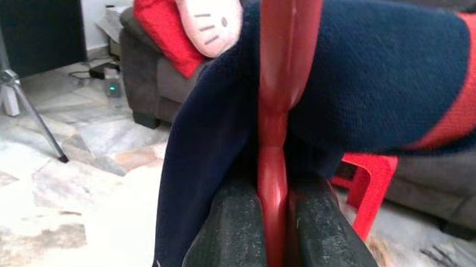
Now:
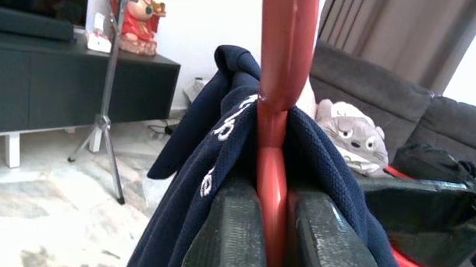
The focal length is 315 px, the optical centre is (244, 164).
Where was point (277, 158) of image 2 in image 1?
moved
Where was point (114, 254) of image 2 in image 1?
[74, 212]
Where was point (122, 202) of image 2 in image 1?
[66, 160]
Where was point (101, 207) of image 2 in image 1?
[44, 170]
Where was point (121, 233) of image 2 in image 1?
[75, 191]
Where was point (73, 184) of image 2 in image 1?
[3, 155]
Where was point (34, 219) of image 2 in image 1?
out of view
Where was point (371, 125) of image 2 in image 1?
hidden
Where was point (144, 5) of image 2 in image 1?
out of view
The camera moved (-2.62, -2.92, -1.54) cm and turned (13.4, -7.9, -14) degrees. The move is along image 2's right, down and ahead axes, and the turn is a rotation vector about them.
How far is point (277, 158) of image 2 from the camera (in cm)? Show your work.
Same point in image 1: it moved, so can't triangulate
Depth by eye ≈ 8.3 cm
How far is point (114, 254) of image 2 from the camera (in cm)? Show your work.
Same point in image 1: (74, 212)
Lens distortion: small
With the camera's turn undone = (74, 212) rotated by (-13.4, 7.9, 14) degrees = (105, 247)
Disparity in x = 105 − 114 = -9 px, too small to triangulate
Depth by eye ≈ 105.3 cm
